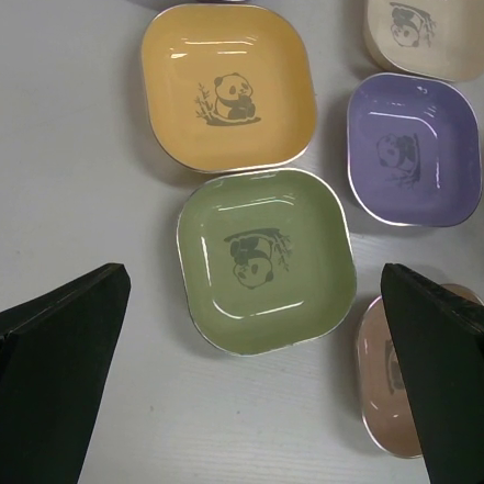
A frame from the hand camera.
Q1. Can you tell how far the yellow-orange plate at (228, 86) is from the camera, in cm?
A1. 38.3

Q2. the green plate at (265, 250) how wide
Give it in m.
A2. 0.143

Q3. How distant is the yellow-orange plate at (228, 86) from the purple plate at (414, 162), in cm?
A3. 19.8

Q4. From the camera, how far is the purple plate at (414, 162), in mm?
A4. 431

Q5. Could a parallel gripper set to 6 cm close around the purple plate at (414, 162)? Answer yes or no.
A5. no

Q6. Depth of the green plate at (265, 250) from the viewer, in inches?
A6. 14.8

